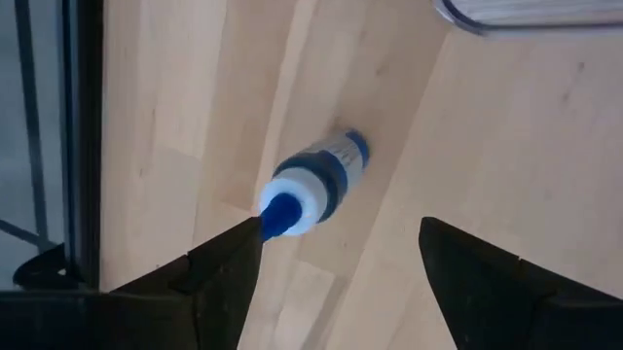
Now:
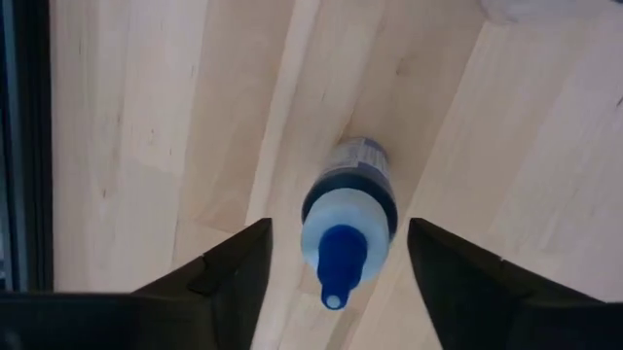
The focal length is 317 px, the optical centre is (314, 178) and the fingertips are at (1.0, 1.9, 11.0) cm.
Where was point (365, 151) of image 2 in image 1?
[338, 140]
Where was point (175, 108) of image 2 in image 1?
[198, 102]
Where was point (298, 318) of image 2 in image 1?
[296, 287]
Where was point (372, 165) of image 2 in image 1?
[331, 153]
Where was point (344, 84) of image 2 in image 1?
[333, 81]
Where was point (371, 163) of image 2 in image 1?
[332, 151]
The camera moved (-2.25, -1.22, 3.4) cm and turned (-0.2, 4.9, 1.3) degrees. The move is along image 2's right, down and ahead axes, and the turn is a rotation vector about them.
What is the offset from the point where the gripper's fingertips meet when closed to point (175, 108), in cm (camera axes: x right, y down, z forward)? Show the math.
Match in image 1: (198, 102)
Lens distortion: small
Corrected for the turn = (198, 102) rotated by (0.2, -4.9, -1.3) degrees = (164, 101)
Disparity in x = 164 - 175 = -11 px
Pixels from centre = 164 - 314 = -150 px
Depth = (focal length × move right - pixels from centre × move ahead) / disparity = (317 × (-2.25) - (-150) × 3.4) / (-11) = (-713.25 - (-510)) / (-11) = -203.25 / (-11) = 18.5 cm
Right of the camera = (x - centre x) × depth / focal length = (175 - 314) × 18.5 / 317 = -8.1 cm
Down from the camera = (y - centre y) × depth / focal length = (108 - 178) × 18.5 / 317 = -4.1 cm
From the fingertips = (right, down, depth) - fingertips = (-8.1, -4.1, 18.5) - (1.0, 1.9, 11.0) = (-9.1, -6.0, 7.5) cm
Is that point where the fingertips would close? no
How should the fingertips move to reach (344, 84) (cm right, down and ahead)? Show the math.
Match in image 1: (333, 81)
Lens distortion: small
Corrected for the turn = (333, 81) rotated by (0.2, -4.9, -1.3) degrees = (304, 80)
Disparity in x = 304 - 344 = -40 px
Pixels from centre = 304 - 314 = -10 px
Depth = (focal length × move right - pixels from centre × move ahead) / disparity = (317 × (-2.25) - (-10) × 3.4) / (-40) = (-713.25 - (-34)) / (-40) = -679.25 / (-40) = 17.0 cm
Right of the camera = (x - centre x) × depth / focal length = (344 - 314) × 17.0 / 317 = 1.6 cm
Down from the camera = (y - centre y) × depth / focal length = (84 - 178) × 17.0 / 317 = -5.0 cm
From the fingertips = (right, down, depth) - fingertips = (1.6, -5.0, 17.0) - (1.0, 1.9, 11.0) = (0.6, -6.9, 6.0) cm
Is that point where the fingertips would close? no
